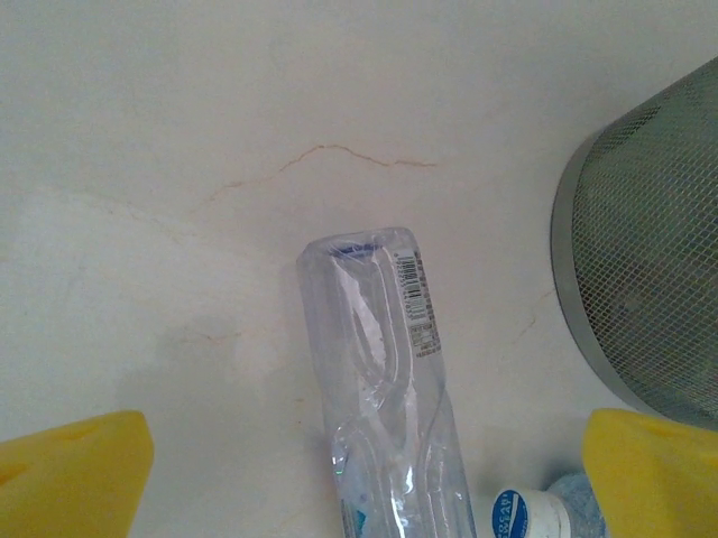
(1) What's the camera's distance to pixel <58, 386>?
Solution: 176 mm from the camera.
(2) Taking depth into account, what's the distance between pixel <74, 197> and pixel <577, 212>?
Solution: ~267 mm
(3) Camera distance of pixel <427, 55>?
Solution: 263 mm from the camera.
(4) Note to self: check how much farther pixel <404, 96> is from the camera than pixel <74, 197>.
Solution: Looks like 64 mm.
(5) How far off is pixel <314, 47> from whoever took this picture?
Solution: The depth is 239 mm.
